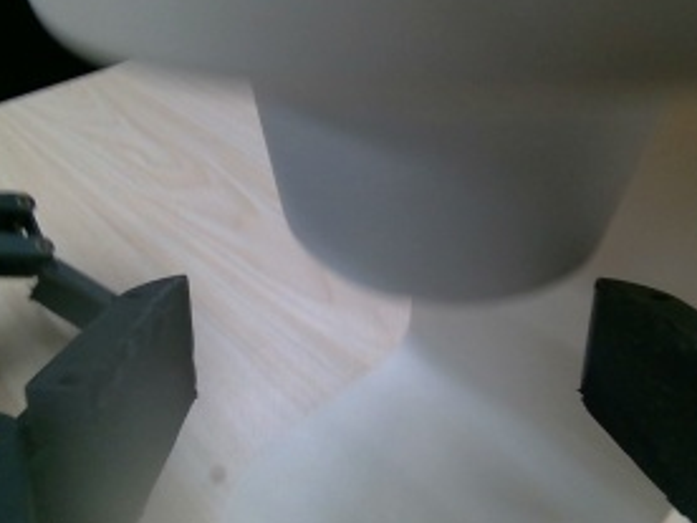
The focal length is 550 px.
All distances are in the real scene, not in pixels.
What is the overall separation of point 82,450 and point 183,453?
16.4 cm

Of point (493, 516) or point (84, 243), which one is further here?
point (84, 243)

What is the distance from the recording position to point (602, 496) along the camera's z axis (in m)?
0.19

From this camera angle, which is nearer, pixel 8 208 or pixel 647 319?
pixel 647 319

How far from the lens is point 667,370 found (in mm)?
78

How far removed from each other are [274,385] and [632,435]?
17.9 cm

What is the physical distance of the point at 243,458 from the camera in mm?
213

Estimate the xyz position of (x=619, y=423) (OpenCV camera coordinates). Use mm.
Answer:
(44, 26, 88)

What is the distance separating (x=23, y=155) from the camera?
408 mm

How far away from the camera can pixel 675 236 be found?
0.13 m

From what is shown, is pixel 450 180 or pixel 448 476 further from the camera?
pixel 448 476

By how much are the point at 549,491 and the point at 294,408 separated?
105mm

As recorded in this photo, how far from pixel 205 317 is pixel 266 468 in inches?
3.86

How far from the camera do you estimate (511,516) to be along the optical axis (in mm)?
187

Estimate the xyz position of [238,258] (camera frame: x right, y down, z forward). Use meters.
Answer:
(-0.063, -0.001, 0.316)

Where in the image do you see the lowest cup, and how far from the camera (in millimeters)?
(450, 188), 85 millimeters

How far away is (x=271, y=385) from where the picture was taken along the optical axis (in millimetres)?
244

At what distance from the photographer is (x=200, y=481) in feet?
0.68
